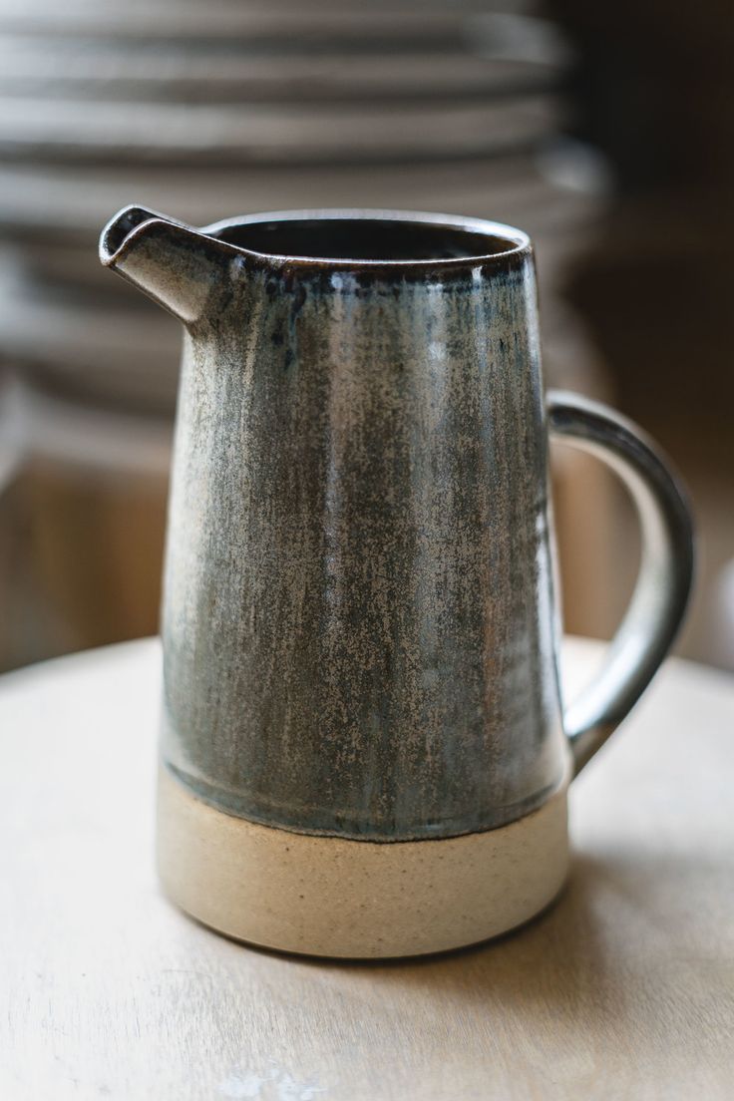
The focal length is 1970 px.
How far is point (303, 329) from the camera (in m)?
0.466
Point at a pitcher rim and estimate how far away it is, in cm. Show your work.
Position in the image: (387, 217)
Opposite edges: (199, 230), (530, 243)
Size in the image = √((530 - 199)² + (243 - 230)²) = 331 px
Real size ≈ 8.5 cm
Depth = focal length · real size / size in the image = 1970 · 8.5 / 331 = 50.6 cm
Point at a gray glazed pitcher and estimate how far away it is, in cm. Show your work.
Position in the image: (375, 581)
Opposite edges: (353, 212), (397, 950)
Size in the image = √((397 - 353)² + (950 - 212)²) = 739 px
Real size ≈ 18.1 cm
Depth = focal length · real size / size in the image = 1970 · 18.1 / 739 = 48.3 cm
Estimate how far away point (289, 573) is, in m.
0.476
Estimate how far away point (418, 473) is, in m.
0.472
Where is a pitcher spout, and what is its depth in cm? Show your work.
Position in the image: (166, 260)
Opposite edges: (107, 224), (214, 289)
Size in the image = √((214 - 107)² + (289 - 224)²) = 125 px
Real size ≈ 3.0 cm
Depth = focal length · real size / size in the image = 1970 · 3.0 / 125 = 47.3 cm
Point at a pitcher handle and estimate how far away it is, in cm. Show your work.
Position in the image: (652, 575)
Opposite edges: (590, 758), (629, 421)
Size in the image = √((629 - 590)² + (758 - 421)²) = 339 px
Real size ≈ 9.5 cm
Depth = focal length · real size / size in the image = 1970 · 9.5 / 339 = 55.2 cm
